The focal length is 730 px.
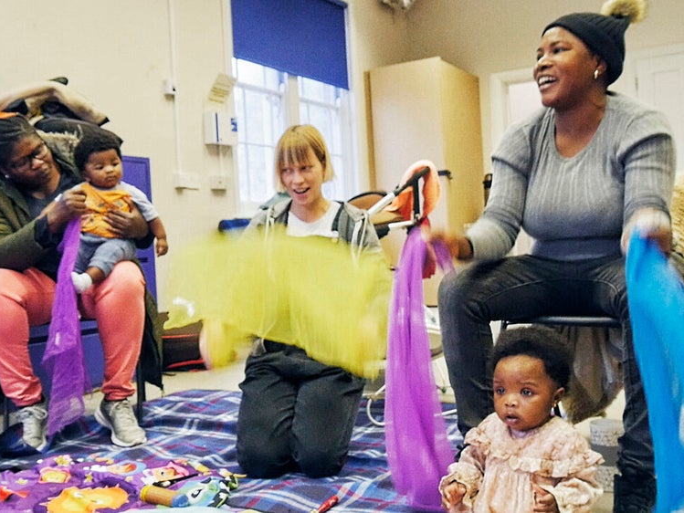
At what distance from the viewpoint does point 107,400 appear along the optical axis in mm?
2250

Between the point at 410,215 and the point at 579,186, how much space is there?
2.44 ft

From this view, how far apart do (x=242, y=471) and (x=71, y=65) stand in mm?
2605

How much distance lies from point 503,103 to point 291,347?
17.4 feet

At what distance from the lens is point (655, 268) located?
120 centimetres

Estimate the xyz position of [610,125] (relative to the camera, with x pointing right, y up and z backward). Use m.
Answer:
(0.59, 0.29, -1.60)

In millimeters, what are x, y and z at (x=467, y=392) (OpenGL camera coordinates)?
(267, -291, -1559)

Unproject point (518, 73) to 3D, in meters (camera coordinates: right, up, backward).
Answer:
(1.59, 1.66, -6.62)

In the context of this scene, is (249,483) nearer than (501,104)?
Yes

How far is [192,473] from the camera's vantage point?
1.76m

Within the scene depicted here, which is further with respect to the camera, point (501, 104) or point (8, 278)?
point (501, 104)

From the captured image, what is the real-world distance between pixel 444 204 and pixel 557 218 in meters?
4.54

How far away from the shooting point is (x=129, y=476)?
1.72 meters

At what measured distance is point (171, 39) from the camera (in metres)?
4.31

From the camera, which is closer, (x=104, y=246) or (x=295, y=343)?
(x=295, y=343)

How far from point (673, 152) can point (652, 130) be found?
0.07 meters

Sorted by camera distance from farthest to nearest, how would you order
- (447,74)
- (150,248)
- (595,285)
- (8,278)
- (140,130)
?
1. (447,74)
2. (140,130)
3. (150,248)
4. (8,278)
5. (595,285)

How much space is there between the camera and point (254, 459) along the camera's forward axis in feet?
6.03

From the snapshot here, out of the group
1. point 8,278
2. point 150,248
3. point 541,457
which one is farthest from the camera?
point 150,248

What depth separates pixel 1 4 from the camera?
3349 mm

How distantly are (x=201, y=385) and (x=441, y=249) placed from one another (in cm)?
180

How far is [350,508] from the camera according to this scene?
156 cm

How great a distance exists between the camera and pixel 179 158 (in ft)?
14.1
